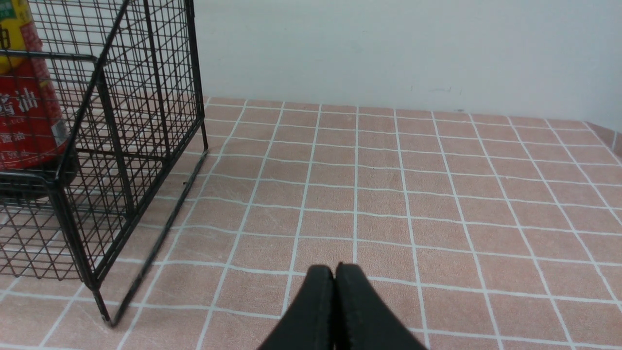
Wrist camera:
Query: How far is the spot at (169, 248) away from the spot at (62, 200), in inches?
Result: ~4.9 inches
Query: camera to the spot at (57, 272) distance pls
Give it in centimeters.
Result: ~31.8 centimeters
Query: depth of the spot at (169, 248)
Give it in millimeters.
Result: ~347 millimeters
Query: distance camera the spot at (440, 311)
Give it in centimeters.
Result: ~31.1 centimeters
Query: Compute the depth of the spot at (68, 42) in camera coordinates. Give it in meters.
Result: ~0.517 meters
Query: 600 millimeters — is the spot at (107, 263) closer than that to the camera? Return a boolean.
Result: true
